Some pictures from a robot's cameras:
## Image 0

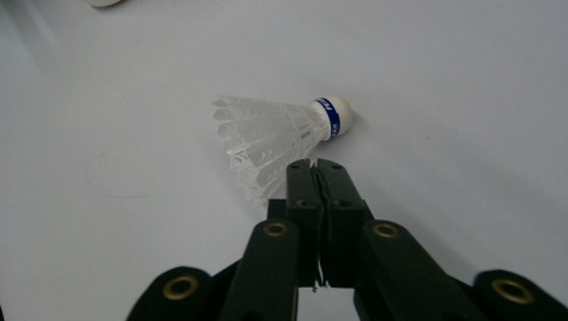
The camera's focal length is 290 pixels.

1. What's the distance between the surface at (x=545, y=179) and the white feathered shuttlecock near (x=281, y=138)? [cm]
13.8cm
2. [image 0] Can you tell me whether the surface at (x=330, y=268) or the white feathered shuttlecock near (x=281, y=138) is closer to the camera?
The surface at (x=330, y=268), it seems.
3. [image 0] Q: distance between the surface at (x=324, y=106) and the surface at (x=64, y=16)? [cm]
Approximately 32.5cm.
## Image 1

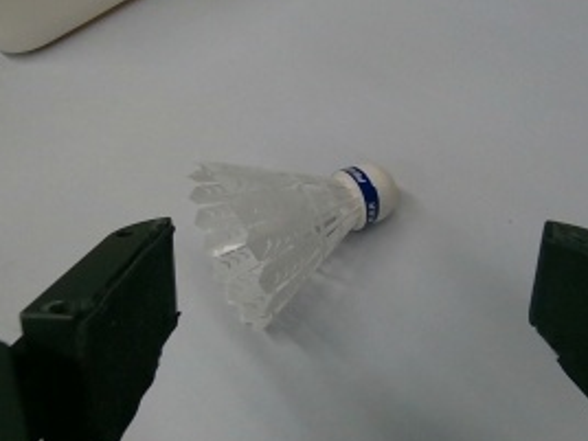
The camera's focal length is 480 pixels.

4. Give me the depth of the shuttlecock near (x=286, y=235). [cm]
It's roughly 16.0cm from the lens.
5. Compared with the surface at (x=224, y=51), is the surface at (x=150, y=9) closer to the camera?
No
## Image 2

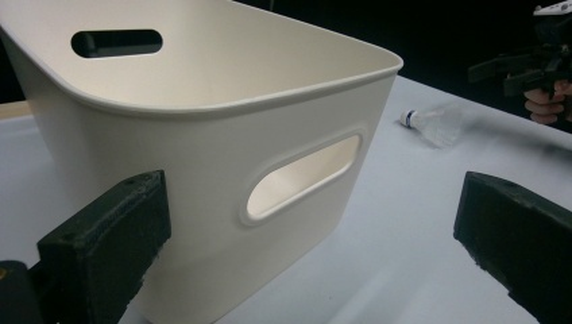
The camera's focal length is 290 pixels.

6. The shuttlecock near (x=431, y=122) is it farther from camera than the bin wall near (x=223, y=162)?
Yes
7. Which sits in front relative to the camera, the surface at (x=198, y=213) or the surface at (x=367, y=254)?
The closer one is the surface at (x=198, y=213).
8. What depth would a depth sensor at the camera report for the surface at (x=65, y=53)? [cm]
Approximately 26.1cm.
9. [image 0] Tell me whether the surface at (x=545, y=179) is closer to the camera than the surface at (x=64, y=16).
Yes
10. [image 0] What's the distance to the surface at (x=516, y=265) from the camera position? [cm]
Close to 13.5cm.
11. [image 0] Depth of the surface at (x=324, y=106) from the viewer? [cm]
The depth is 17.1cm.
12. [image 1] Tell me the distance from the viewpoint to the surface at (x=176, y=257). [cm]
Around 21.1cm.
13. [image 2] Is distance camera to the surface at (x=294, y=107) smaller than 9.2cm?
No
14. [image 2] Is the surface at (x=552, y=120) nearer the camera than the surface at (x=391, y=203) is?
No
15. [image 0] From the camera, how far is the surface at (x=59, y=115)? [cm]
Looks like 24.4cm.
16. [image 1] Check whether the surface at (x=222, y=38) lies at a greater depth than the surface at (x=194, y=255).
Yes
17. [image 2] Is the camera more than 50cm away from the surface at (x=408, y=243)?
No
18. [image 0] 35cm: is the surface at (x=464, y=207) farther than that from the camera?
No
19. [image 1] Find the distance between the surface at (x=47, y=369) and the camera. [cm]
It's 6.5cm away.
